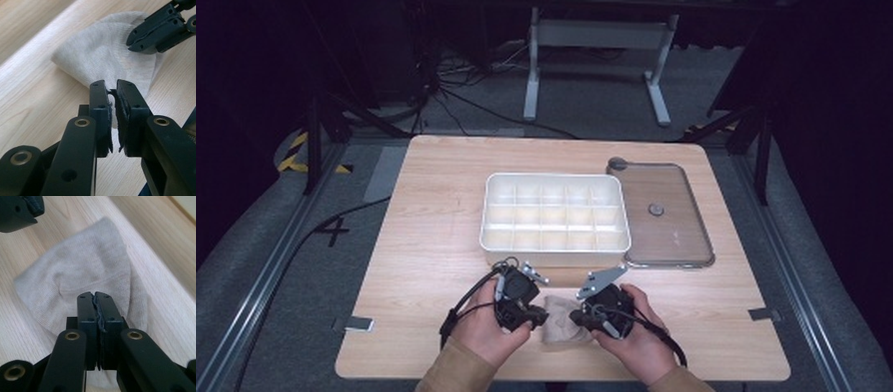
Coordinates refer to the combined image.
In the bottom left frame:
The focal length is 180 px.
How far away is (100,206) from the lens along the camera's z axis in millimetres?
168

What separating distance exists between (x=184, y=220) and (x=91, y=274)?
97 millimetres

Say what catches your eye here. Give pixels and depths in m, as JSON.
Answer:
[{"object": "cloth", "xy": [81, 269], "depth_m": 0.151}]

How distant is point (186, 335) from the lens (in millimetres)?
139

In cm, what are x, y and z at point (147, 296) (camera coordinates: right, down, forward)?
(3.9, 0.2, 14.6)

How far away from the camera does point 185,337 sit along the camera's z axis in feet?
0.456

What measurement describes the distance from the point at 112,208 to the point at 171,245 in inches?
2.49

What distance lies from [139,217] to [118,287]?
72mm

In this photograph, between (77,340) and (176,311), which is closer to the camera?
(77,340)

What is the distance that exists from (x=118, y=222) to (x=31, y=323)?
0.384 feet

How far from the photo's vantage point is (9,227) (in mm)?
78

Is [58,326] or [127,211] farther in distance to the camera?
[127,211]

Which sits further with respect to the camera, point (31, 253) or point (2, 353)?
point (31, 253)

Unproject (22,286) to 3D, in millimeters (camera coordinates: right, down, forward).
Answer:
(-65, -7, 146)

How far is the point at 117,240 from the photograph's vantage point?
0.157 metres

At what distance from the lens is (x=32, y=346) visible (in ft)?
0.437

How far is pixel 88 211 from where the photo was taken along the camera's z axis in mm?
167

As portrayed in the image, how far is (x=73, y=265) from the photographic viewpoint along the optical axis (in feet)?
0.498
